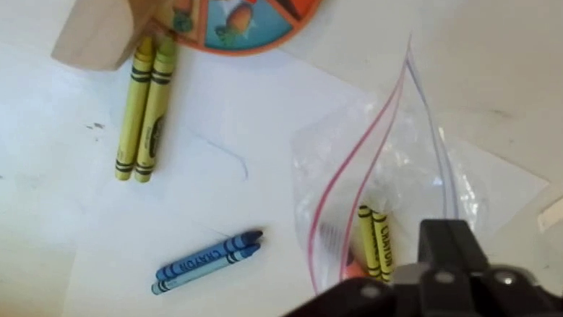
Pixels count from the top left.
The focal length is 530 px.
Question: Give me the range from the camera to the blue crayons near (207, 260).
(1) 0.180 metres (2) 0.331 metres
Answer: (2)

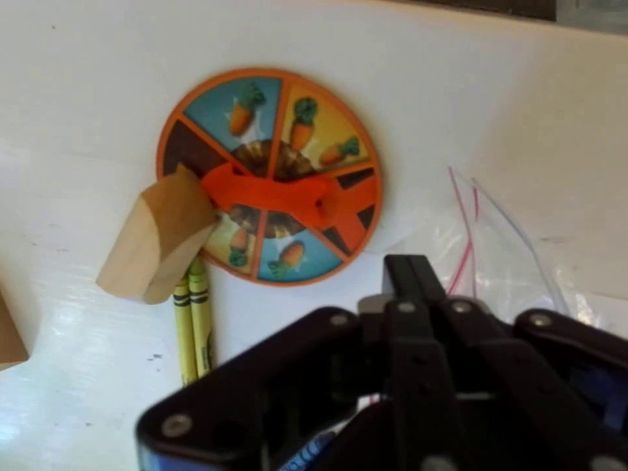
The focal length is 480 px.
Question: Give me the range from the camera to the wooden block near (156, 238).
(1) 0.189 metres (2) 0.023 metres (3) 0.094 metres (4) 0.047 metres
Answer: (1)

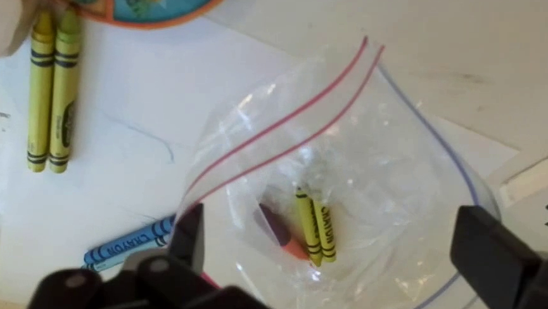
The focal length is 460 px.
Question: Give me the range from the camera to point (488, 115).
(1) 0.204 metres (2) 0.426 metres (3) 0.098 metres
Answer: (1)

